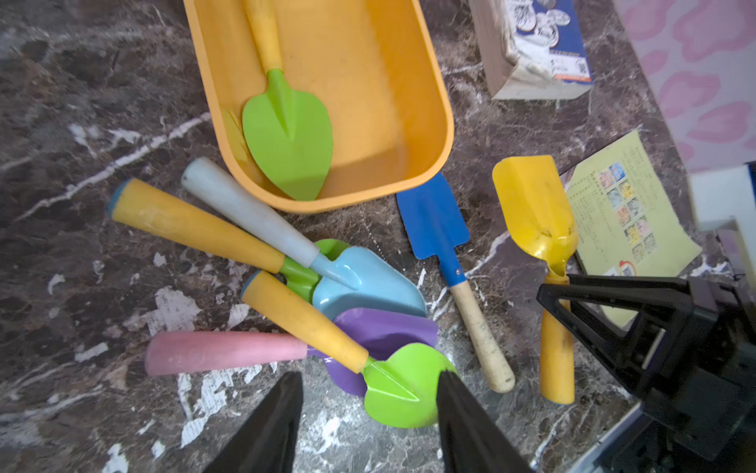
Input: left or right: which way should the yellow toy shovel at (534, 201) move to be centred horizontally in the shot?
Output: left
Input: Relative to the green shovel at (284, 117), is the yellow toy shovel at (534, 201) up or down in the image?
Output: down
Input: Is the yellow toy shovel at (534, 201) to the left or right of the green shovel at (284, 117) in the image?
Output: right
